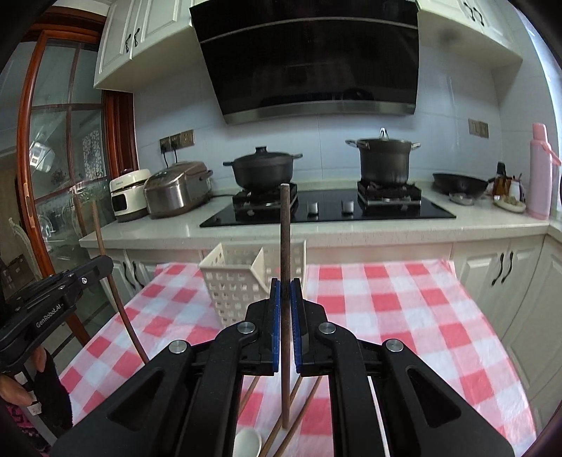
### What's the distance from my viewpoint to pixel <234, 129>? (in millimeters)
1023 millimeters

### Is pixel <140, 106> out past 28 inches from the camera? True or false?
True

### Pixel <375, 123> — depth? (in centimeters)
89.9 centimeters

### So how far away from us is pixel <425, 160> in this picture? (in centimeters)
90.9 centimeters

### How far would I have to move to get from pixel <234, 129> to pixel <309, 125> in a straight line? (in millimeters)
388 millimeters

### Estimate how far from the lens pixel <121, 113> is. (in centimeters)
100.5 centimeters

